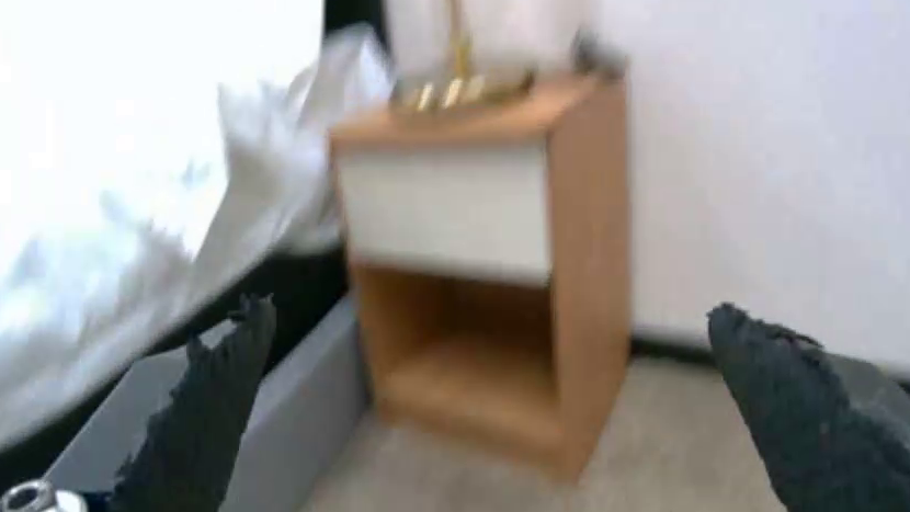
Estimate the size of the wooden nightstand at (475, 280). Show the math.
Actual span ≈ 48.5 cm
Edges: (353, 285), (628, 276)
Span in the image = √((628 - 353)² + (285 - 276)²) = 275 px
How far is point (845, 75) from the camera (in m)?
0.735
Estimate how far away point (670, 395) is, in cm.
94.6
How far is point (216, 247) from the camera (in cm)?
70.2
